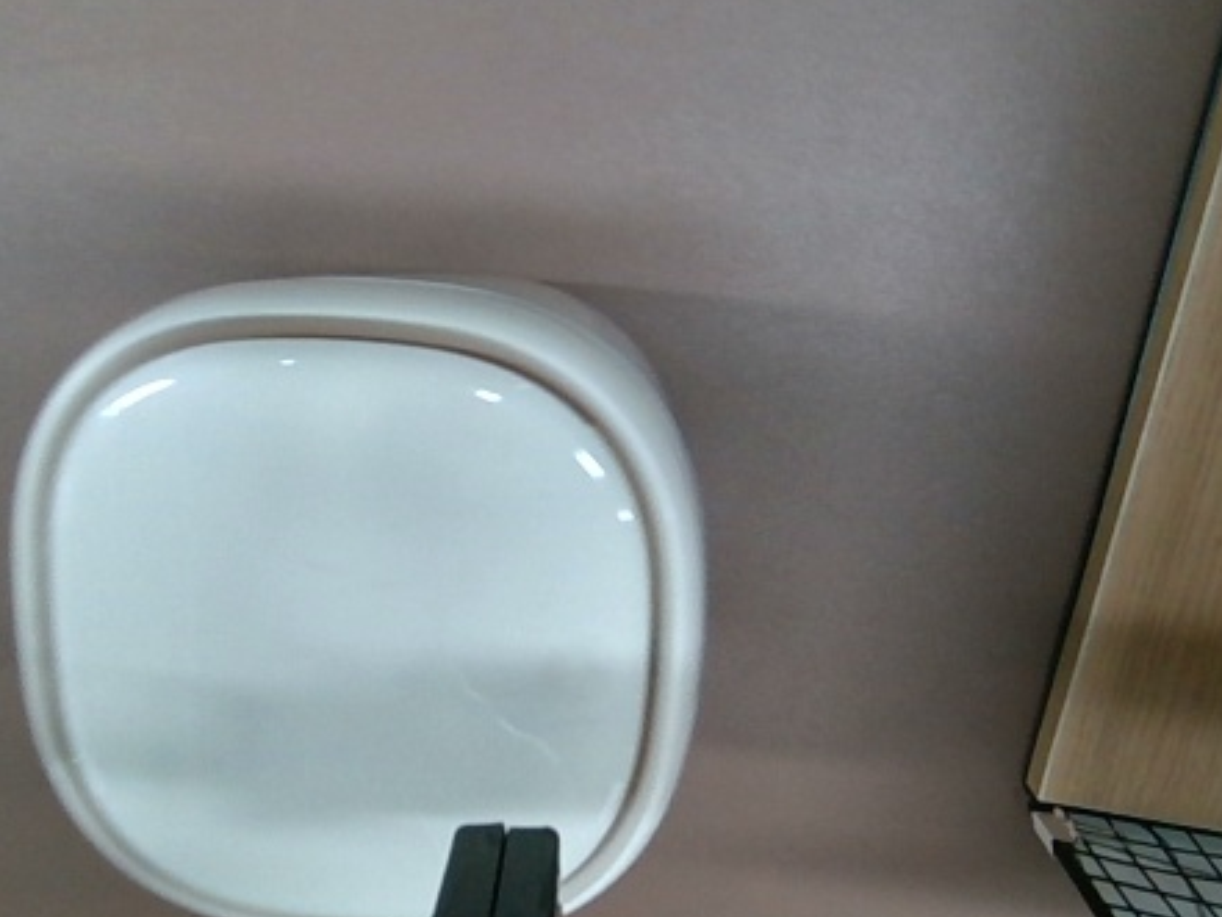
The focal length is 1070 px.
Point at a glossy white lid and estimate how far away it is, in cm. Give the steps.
Location: (358, 541)
Opposite edges: (18, 608), (699, 608)
Span in the image = 699 - 18 = 681 px
True span ≈ 13.1 cm
Distance from the camera = focal length * true span / span in the image = 1070 * 13.1 / 681 = 20.6 cm
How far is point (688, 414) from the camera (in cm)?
32.0
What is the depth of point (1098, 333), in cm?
30.5
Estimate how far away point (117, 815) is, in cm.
21.3
